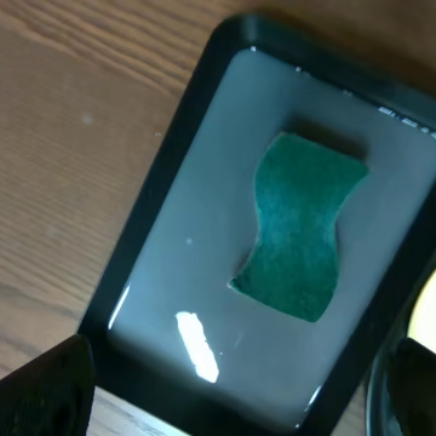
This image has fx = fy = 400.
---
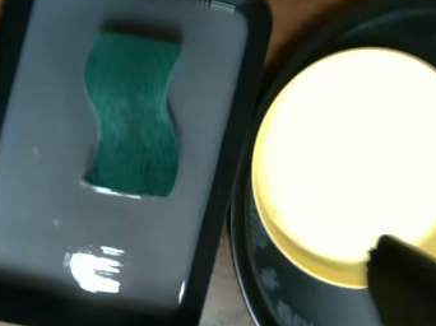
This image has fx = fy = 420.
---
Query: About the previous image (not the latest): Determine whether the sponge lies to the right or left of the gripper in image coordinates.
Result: right
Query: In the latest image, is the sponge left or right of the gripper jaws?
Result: left
